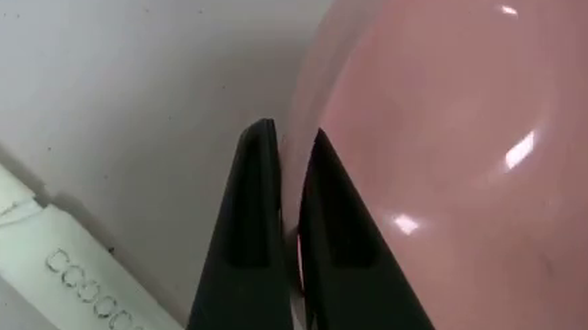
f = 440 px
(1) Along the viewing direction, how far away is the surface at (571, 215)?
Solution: 6 inches.
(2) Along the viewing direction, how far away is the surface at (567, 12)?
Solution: 5 inches.
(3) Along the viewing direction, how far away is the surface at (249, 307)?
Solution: 3 inches.
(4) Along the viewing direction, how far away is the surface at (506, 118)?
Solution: 6 inches.
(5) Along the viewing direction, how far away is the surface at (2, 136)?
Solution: 5 inches.
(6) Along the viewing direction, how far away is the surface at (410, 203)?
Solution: 7 inches.
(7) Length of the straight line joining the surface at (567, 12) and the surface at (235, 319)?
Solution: 5 inches.
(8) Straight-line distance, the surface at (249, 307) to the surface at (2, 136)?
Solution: 5 inches.
